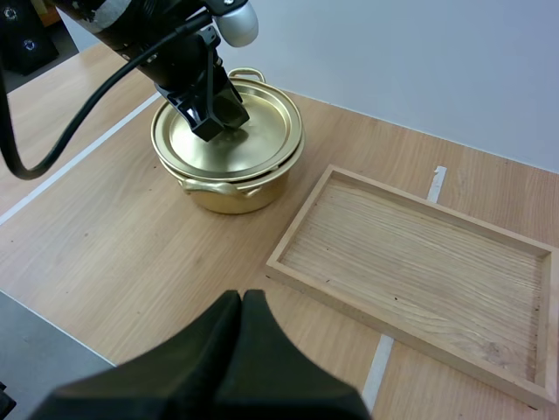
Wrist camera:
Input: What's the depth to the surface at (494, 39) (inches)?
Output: 14.7in
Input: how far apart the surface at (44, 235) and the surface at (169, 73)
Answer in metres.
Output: 0.255m
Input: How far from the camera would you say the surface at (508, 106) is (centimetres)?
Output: 41.5cm
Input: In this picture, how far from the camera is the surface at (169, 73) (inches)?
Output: 10.6in
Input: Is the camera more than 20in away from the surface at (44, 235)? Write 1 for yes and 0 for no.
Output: 0
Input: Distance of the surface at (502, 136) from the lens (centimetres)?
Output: 44.5cm
